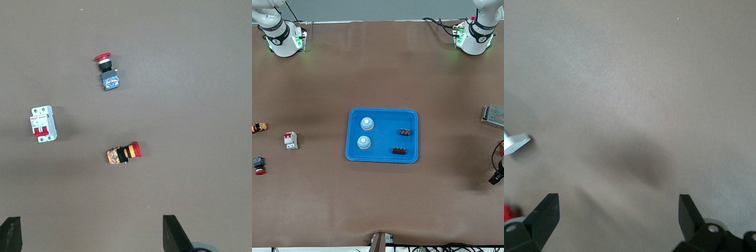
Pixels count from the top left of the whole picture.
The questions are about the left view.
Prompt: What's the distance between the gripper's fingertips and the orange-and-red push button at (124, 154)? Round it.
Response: 0.40 m

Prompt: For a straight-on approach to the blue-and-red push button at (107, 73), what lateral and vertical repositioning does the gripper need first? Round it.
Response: Right: 0.01 m, up: 0.15 m

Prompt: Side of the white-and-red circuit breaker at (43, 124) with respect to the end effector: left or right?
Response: Left

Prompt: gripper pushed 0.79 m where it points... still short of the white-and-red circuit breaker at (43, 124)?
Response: No

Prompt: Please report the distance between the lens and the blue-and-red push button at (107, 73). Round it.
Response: 0.53 m

